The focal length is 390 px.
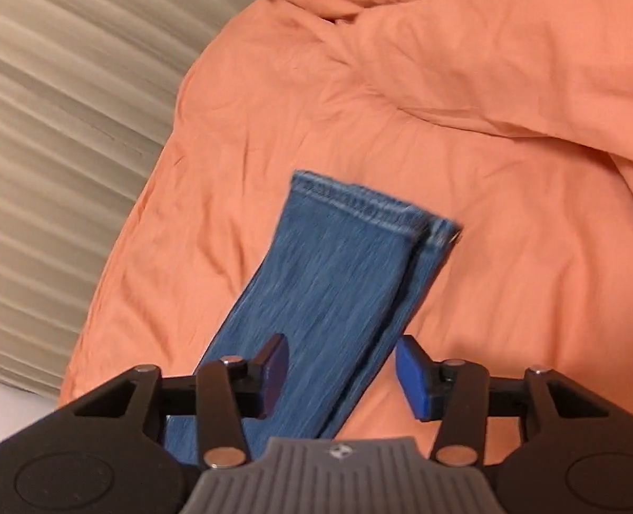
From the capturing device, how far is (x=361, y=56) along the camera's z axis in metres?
0.33

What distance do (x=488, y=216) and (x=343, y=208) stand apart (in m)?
0.12

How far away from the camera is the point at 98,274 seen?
57.38 inches

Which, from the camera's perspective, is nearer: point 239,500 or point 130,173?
point 239,500

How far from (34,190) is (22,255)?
27.7 centimetres

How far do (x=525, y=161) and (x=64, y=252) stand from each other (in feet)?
5.34

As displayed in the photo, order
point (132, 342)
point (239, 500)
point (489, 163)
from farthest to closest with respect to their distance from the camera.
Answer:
1. point (132, 342)
2. point (489, 163)
3. point (239, 500)

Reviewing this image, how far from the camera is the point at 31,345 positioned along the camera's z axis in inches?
55.51

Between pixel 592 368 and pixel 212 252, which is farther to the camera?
pixel 212 252

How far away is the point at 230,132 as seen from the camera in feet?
1.71

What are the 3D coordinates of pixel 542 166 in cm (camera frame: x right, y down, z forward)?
(12.7, -5.1, 19.2)

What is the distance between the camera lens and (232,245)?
427mm

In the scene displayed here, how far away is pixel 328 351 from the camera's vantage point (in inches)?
10.16

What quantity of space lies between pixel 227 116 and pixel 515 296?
19.30 inches

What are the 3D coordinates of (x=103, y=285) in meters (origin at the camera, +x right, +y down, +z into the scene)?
(-0.559, 0.075, 0.923)

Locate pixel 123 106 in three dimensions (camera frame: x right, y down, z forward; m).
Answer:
(-0.730, -0.548, 1.264)

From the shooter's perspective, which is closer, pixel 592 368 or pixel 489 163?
pixel 592 368

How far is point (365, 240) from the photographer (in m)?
0.28

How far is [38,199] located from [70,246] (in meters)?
0.23

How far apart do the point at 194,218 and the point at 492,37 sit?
1.482 ft

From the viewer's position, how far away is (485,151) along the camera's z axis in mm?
229

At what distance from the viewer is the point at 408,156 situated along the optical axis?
28.3 cm

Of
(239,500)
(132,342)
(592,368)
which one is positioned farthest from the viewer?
(132,342)
